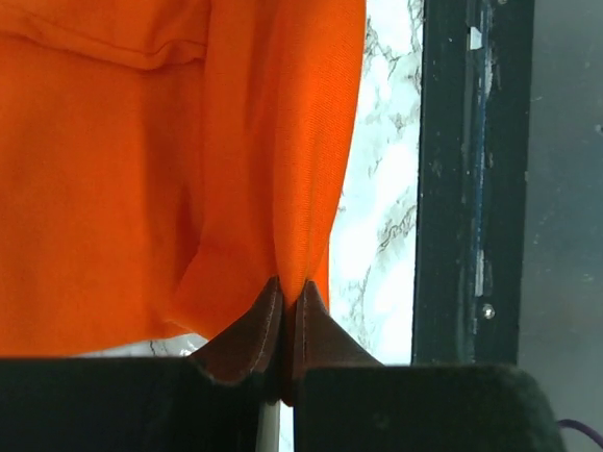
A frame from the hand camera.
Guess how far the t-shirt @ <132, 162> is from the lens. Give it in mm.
About 168 millimeters.

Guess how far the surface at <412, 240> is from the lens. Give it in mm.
About 271 millimeters.

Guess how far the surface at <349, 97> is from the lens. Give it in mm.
About 128 millimeters.

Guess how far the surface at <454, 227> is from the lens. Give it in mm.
About 293 millimeters.

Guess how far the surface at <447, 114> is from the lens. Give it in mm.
About 284 millimeters.

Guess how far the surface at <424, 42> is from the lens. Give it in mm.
About 269 millimeters.

